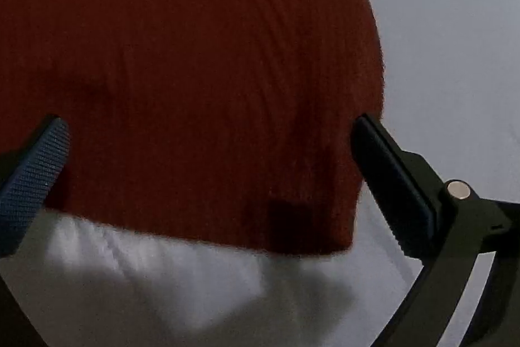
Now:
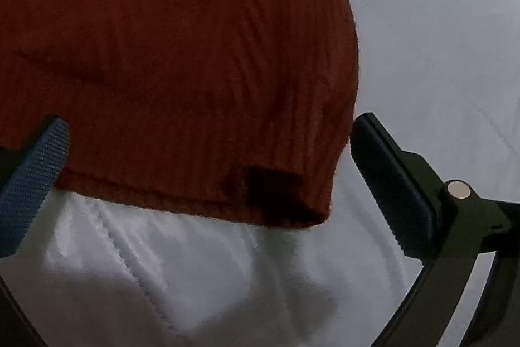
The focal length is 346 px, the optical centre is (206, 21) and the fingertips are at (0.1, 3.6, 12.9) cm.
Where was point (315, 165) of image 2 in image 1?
[339, 194]
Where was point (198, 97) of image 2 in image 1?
[215, 113]
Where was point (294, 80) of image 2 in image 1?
[316, 96]
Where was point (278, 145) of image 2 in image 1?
[301, 173]
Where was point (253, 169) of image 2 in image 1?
[272, 195]
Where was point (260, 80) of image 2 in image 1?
[280, 95]
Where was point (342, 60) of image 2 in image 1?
[366, 76]
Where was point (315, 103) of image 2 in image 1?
[339, 124]
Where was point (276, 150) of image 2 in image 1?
[299, 179]
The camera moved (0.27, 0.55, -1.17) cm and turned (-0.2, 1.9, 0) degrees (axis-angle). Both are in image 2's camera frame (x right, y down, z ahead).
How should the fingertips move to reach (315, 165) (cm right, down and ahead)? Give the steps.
Match in image 1: (339, 194)
Lens distortion: too large to triangulate
Estimated depth: about 13.7 cm
Right of the camera: about 4.8 cm
Down from the camera: about 6.4 cm
From the fingertips = (right, down, depth) - fingertips = (4.8, 6.4, 13.7) - (0.1, 3.6, 12.9) = (4.7, 2.8, 0.8) cm
Between the fingers? no
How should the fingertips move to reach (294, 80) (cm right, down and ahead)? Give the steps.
Match in image 1: (316, 96)
Lens distortion: too large to triangulate
Estimated depth: about 17.0 cm
Right of the camera: about 4.5 cm
Down from the camera: about 3.0 cm
From the fingertips = (right, down, depth) - fingertips = (4.5, 3.0, 17.0) - (0.1, 3.6, 12.9) = (4.4, -0.6, 4.1) cm
Between the fingers? no
